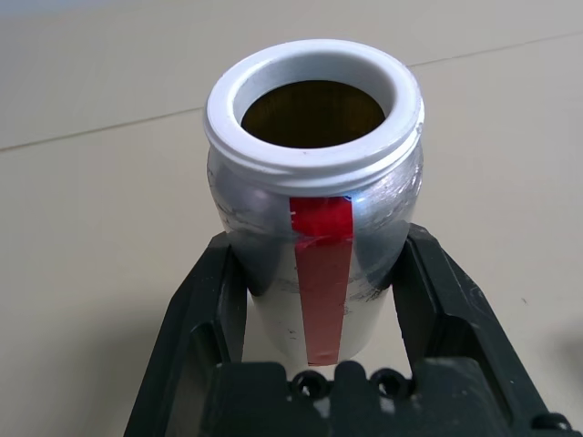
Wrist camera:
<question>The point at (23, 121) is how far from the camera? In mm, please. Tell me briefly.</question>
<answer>About 337 millimeters from the camera.</answer>
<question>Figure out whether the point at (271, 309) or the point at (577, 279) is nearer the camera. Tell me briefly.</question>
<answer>The point at (271, 309), I think.</answer>
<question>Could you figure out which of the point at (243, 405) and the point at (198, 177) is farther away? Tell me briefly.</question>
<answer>the point at (198, 177)</answer>
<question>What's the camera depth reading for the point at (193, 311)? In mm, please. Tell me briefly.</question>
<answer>It's about 80 millimeters away.</answer>
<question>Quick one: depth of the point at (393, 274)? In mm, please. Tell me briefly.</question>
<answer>Somewhere near 106 millimeters.</answer>
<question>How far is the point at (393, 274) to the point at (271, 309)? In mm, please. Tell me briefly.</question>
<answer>It comes to 38 millimeters.</answer>
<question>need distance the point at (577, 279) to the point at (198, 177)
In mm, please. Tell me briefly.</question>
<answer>It comes to 255 millimeters.</answer>
